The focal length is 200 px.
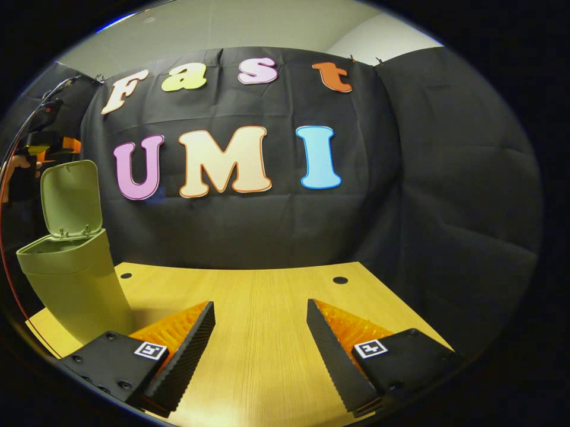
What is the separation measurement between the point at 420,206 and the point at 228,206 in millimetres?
812

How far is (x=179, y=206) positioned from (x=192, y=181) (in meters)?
0.122

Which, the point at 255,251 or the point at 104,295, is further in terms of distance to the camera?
the point at 255,251

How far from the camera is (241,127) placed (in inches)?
27.12

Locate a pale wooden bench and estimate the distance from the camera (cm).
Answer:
(261, 308), 46.8 cm

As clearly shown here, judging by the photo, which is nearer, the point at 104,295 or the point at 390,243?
the point at 104,295

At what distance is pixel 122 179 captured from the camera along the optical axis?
62.4cm

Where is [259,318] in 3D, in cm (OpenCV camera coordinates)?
(-5.6, 29.4, 41.9)

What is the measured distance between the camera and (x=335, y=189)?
741mm

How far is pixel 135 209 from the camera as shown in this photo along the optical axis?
655mm

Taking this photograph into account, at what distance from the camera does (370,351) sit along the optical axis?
6.2 centimetres

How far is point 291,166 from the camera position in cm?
71.4

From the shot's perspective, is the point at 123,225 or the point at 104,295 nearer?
the point at 104,295

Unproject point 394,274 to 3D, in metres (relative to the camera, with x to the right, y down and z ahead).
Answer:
(0.579, 0.333, 0.849)

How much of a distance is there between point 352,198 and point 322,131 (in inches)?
12.82

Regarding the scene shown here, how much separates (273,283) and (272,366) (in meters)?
0.372

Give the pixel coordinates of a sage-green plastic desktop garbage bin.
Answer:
[70, 284]

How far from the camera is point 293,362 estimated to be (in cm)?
26.6

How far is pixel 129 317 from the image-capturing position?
0.938 feet
